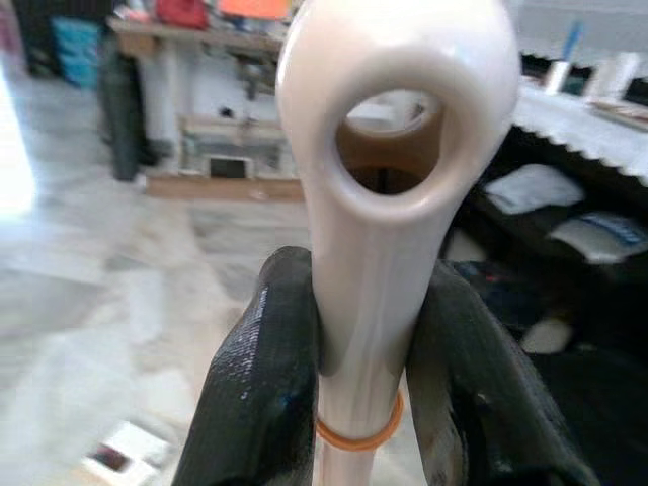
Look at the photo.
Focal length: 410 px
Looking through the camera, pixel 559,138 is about 47.0 inches away.
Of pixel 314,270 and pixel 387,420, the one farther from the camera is pixel 387,420.
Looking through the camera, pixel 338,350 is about 3.0 inches away.
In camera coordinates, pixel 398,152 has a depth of 2.6 inches.
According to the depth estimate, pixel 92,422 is 37.6 inches from the camera.
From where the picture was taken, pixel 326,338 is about 3.0 inches away.
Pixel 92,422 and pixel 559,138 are 56.4 inches apart.
